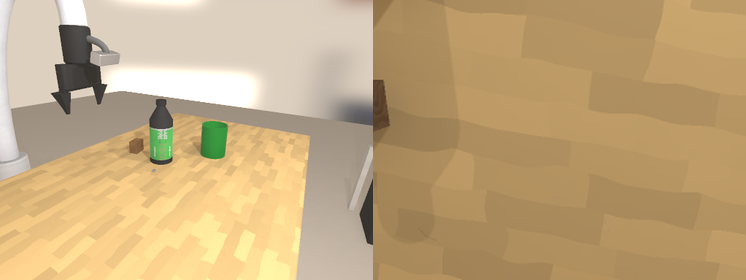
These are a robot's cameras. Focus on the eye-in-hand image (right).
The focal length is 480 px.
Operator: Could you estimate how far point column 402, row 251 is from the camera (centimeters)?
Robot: The camera is 33.1 centimeters from point column 402, row 251.
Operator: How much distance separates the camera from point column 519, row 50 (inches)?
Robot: Depth: 11.3 inches.
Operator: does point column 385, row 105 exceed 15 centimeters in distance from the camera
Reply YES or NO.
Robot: YES
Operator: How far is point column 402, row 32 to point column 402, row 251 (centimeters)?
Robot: That's roughly 14.1 centimeters.
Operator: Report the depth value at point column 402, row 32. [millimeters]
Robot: Estimated at 298 millimeters.
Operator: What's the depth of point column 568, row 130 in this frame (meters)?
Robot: Around 0.293 meters.
